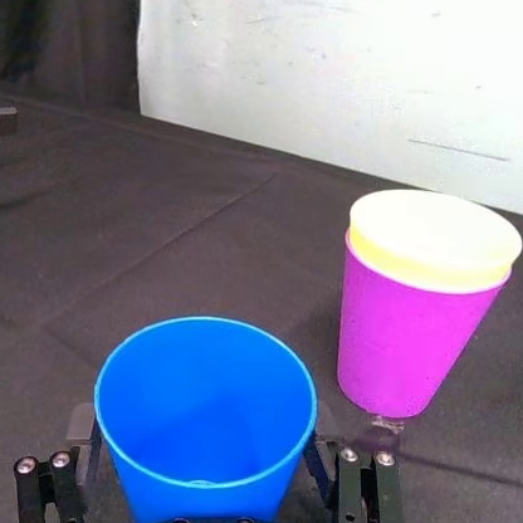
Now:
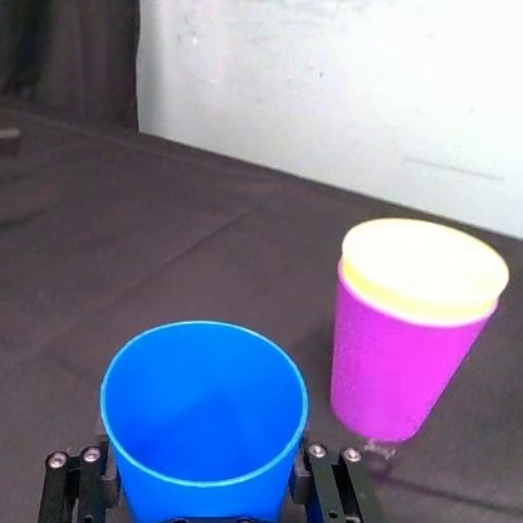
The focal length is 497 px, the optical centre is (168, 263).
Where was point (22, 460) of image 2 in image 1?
[22, 438]
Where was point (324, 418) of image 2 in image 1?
[331, 394]
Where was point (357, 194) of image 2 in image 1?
[361, 174]
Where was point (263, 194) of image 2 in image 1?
[266, 174]
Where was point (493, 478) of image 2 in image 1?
[504, 452]
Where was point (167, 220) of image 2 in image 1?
[169, 201]
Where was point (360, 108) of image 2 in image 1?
[363, 89]
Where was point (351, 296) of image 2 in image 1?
[359, 264]
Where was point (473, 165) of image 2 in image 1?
[479, 145]
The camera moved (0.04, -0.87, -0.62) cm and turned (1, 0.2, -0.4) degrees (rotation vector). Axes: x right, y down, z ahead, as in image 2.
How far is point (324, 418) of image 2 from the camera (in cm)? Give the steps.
In image 1: (331, 394)
Lens distortion: small
Without the rotation = (331, 394) rotated by (-1, -0.2, 0.4) degrees = (329, 404)
Parallax in y = 404 - 418 = -14 px
Pixels from centre = 404 - 263 = 141 px
Depth = (focal length * move down - pixels from centre * move ahead) / parallax = (497 * (-0.87) - 141 * (-0.62)) / (-14) = (-432.39 - (-87.42)) / (-14) = -344.97 / (-14) = 24.6 cm
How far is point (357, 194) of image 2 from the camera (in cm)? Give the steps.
In image 1: (361, 174)
Lens distortion: small
Without the rotation = (361, 174) rotated by (-1, -0.2, 0.4) degrees = (359, 184)
Parallax in y = 184 - 194 = -10 px
Pixels from centre = 184 - 263 = -79 px
Depth = (focal length * move down - pixels from centre * move ahead) / parallax = (497 * (-0.87) - (-79) * (-0.62)) / (-10) = (-432.39 - 48.98) / (-10) = -481.37 / (-10) = 48.1 cm
